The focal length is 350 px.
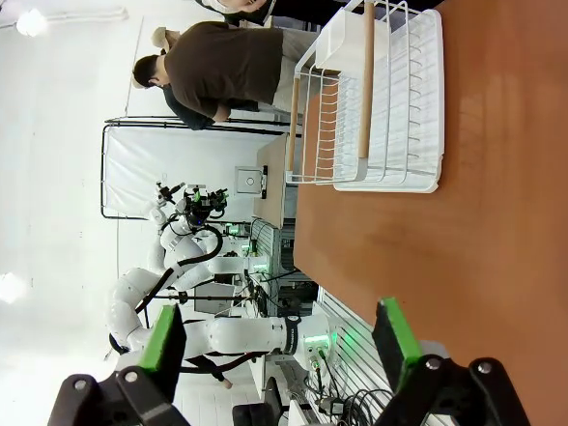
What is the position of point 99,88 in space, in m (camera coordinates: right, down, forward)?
(-2.617, -1.783, 4.269)

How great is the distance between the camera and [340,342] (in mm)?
1012

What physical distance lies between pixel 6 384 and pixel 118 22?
5.397m

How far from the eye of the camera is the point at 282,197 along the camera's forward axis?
221.9 cm

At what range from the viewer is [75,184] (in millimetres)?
4193

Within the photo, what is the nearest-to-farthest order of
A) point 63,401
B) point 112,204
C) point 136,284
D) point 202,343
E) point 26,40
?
1. point 63,401
2. point 202,343
3. point 136,284
4. point 112,204
5. point 26,40

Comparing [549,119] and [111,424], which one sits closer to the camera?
[111,424]

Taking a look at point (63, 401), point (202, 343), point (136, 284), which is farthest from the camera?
point (136, 284)

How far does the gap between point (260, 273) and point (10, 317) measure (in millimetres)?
4328

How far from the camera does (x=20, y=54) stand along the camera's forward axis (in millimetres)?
3784

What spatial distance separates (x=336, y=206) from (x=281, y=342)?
48.3cm

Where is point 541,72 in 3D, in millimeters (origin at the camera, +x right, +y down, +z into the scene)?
(305, -169, 310)

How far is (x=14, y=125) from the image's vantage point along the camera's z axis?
151.35 inches

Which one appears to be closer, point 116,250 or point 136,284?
point 136,284

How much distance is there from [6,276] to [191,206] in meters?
4.489

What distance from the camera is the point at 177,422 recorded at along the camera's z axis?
0.082 meters

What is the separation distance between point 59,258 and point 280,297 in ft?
11.728

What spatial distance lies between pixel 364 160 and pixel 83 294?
4.929 meters

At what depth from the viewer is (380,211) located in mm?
696

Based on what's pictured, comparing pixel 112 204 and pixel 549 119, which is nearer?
pixel 549 119

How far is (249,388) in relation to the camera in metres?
3.820

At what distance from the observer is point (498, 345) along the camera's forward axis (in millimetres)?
358

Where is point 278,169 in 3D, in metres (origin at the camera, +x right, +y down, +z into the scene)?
(-0.037, -0.300, 2.402)
